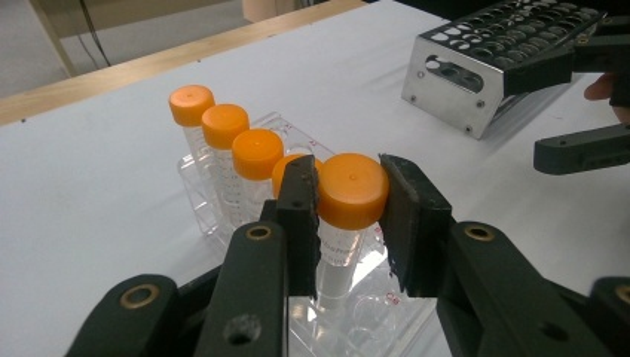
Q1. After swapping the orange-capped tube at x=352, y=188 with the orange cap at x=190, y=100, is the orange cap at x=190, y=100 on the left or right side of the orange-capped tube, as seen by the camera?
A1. right

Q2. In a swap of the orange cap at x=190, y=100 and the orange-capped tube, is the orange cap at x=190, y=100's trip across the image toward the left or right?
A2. right

